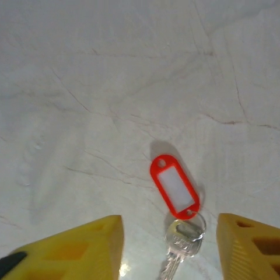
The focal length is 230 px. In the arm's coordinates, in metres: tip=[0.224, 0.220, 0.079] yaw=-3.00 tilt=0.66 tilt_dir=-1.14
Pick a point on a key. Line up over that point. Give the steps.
Key: pixel (179, 248)
Going straight down, the gripper lands at: (190, 207)
Gap right in the image ≈ -0.009 m
Gap up in the image ≈ -0.028 m
Image right, in the arm's axes = (cos(yaw), sin(yaw)) = (cos(-3.00), sin(-3.00)) = (-0.990, -0.141)
Image up, in the arm's axes = (-sin(yaw), cos(yaw)) = (0.141, -0.990)
Move = gap right × image right + gap up × image up = -0.009 × (-0.990, -0.141) + (-0.028) × (0.141, -0.990) = (0.005, 0.029) m
Goal = tip + move = (0.224, 0.220) + (0.005, 0.029) = (0.229, 0.249) m
Length of the move = √(0.005² + 0.029²) = 0.029 m
Lined up already (within 0.02 m)? 0.029 ≥ 0.02, so no
